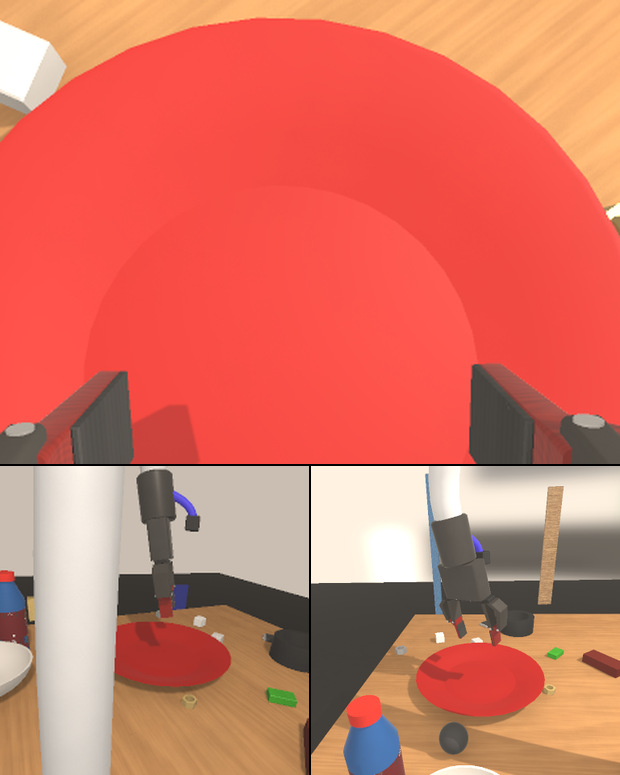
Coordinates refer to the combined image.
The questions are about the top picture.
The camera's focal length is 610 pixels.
the block at (x=13, y=66) depth along approach from the gripper tips ... 85 mm
left-right and up-down from the gripper's centerline to the block at (x=13, y=66) ... Left 99 mm and up 91 mm
remaining stroke from the fingertips to the plate at (x=283, y=343) ... 91 mm
